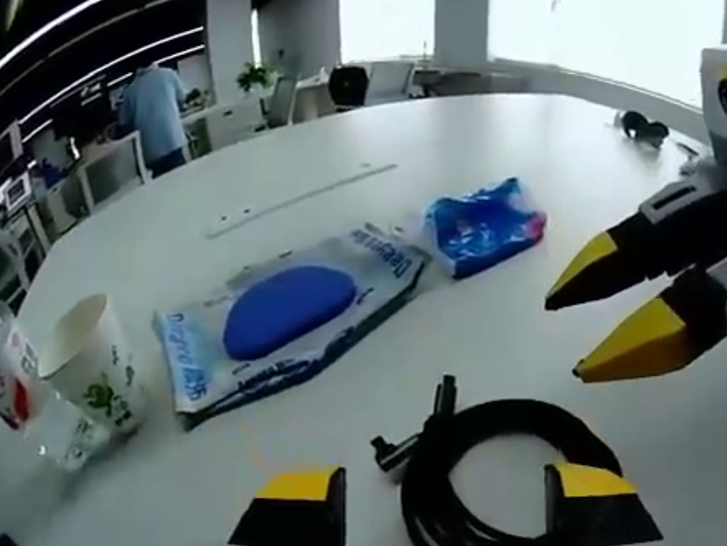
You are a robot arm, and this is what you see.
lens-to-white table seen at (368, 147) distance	635 millimeters
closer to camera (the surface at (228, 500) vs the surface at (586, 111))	the surface at (228, 500)
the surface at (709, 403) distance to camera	135 millimeters
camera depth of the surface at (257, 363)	227 millimeters
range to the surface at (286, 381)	212 millimeters
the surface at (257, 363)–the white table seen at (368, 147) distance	510 millimeters
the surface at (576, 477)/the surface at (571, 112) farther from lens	the surface at (571, 112)
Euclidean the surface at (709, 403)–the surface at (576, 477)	183 millimeters
